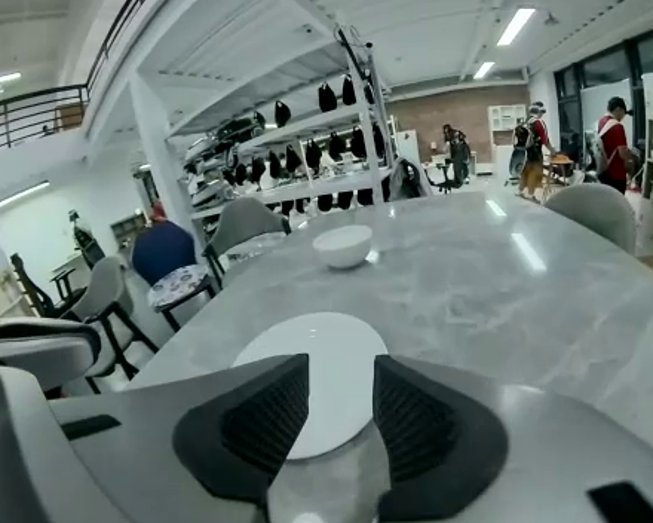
Can you see the plate?
Answer:
Yes.
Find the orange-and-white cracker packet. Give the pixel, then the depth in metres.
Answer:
Not in this picture.
